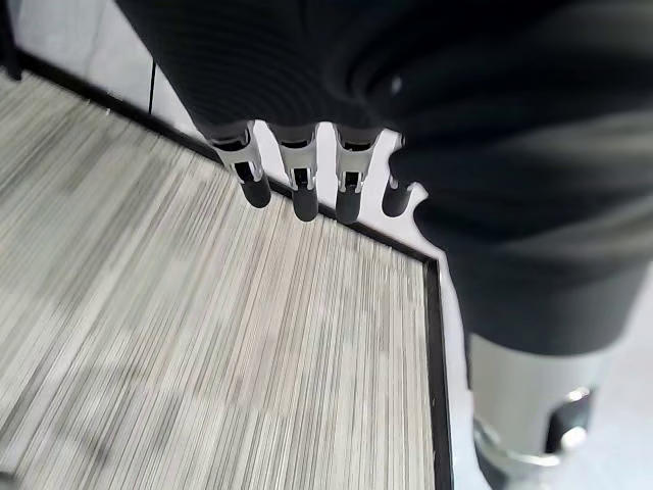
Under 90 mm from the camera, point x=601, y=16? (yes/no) yes
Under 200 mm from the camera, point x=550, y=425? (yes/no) yes
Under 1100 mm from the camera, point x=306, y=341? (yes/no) yes
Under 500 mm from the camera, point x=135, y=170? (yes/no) no
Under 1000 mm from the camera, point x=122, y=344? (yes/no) yes
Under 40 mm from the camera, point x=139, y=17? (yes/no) no
